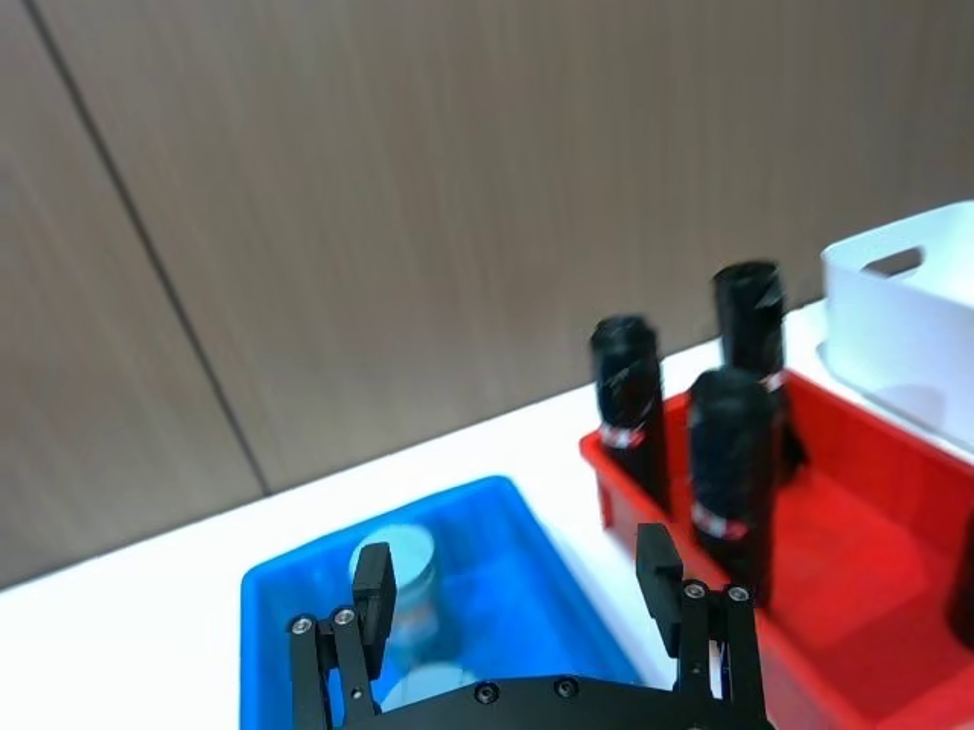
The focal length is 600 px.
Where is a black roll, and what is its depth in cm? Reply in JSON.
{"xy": [624, 341], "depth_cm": 34.8}
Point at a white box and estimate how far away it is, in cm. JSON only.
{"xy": [901, 326], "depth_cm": 44.8}
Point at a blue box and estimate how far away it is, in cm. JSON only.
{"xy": [512, 596], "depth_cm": 38.7}
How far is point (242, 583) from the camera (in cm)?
34.4
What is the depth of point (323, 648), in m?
0.153
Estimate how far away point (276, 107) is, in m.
0.414
